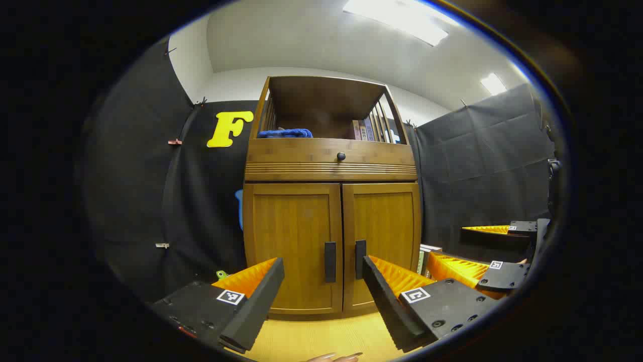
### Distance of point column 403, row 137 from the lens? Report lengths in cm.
Roughly 55.1 cm from the viewpoint.

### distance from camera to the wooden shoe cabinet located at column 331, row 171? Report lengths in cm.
That's 46.2 cm.

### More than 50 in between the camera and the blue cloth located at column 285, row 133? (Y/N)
N

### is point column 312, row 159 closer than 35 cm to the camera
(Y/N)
N

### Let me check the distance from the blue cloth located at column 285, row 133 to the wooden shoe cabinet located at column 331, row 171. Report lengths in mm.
~222 mm

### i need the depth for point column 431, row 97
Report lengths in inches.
Roughly 75.9 in from the viewpoint.

